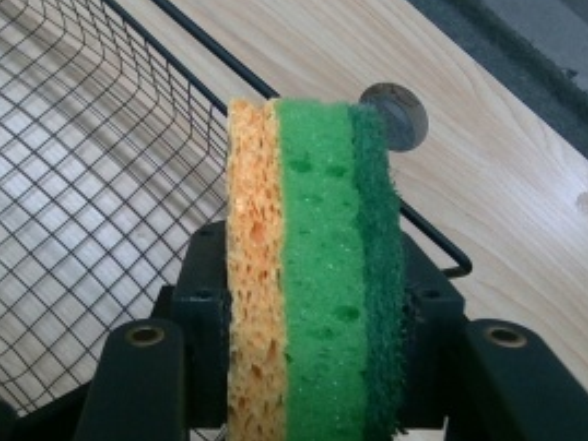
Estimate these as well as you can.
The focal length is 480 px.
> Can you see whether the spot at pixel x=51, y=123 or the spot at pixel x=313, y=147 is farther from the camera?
The spot at pixel x=51, y=123.
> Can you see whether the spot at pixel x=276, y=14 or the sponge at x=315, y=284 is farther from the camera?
The spot at pixel x=276, y=14.
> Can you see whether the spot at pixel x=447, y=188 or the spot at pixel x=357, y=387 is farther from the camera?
The spot at pixel x=447, y=188.
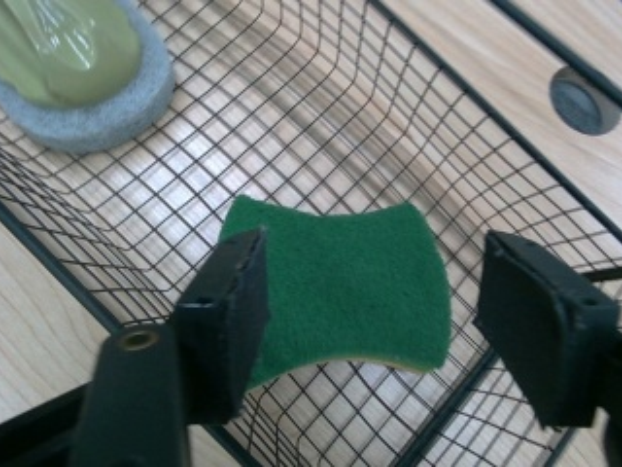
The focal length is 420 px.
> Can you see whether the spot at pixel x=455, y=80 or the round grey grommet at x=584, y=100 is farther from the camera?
The round grey grommet at x=584, y=100.
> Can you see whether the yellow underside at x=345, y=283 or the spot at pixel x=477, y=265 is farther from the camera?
The spot at pixel x=477, y=265.
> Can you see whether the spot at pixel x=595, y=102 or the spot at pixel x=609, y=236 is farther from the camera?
The spot at pixel x=595, y=102.
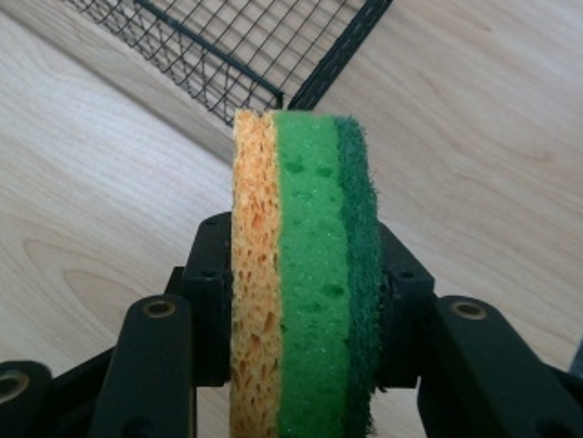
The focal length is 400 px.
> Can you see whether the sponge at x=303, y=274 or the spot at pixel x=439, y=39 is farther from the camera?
The spot at pixel x=439, y=39.
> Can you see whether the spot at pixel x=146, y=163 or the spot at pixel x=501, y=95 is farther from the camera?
The spot at pixel x=501, y=95.
